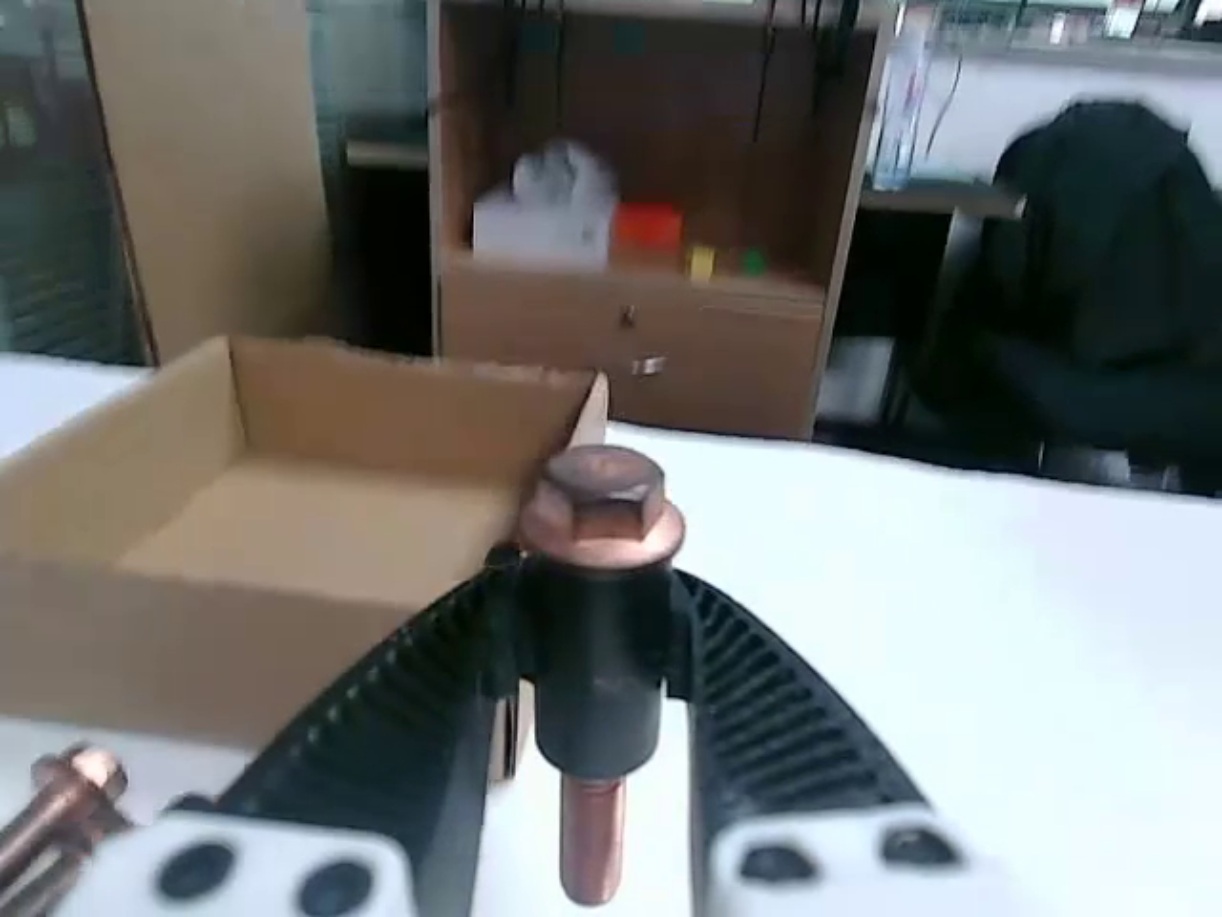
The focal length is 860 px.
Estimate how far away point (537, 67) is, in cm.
128.8
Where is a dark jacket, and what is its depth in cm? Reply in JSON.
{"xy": [1117, 232], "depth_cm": 160.2}
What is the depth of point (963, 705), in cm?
25.7
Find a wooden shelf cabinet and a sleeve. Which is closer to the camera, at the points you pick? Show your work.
Wooden shelf cabinet: at (652, 325), depth ≈ 113.5 cm
Sleeve: at (594, 661), depth ≈ 11.6 cm
Compare the depths: 11.6 < 113.5
Closer: sleeve
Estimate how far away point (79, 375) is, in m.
0.426
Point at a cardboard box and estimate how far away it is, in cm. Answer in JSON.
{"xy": [117, 575], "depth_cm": 19.6}
